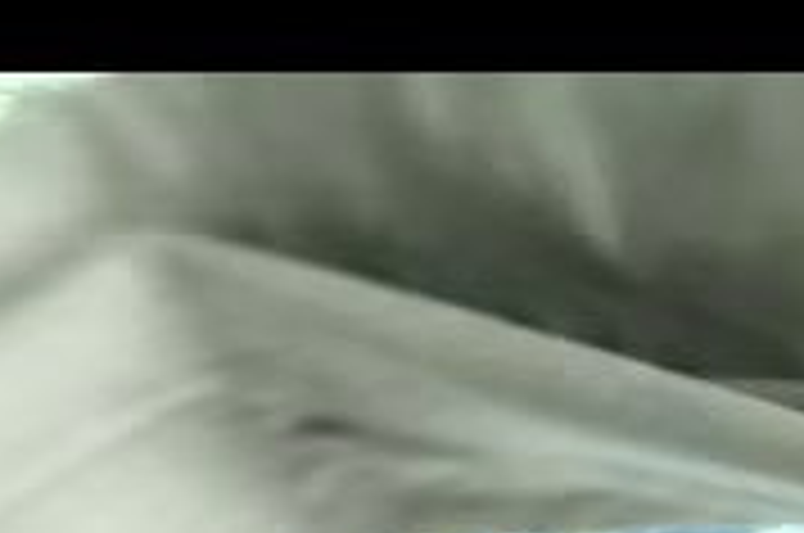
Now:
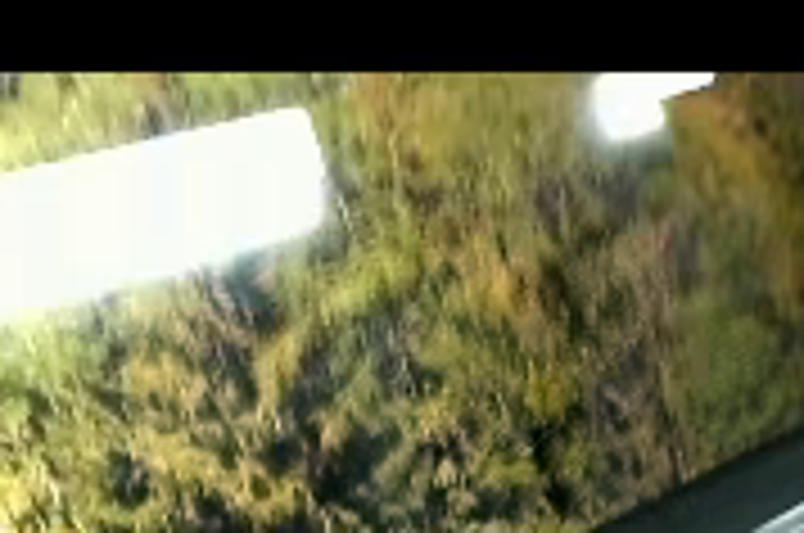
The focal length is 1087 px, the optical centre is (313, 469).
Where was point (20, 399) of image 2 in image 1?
out of view
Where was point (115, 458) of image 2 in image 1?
out of view
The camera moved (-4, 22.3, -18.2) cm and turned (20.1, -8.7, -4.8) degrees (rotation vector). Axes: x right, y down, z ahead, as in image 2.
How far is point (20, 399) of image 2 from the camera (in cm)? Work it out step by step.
Match in image 1: out of view, so can't triangulate
Estimated depth ≈ 40.8 cm
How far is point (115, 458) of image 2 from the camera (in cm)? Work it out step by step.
Match in image 1: out of view, so can't triangulate
Estimated depth ≈ 42.2 cm
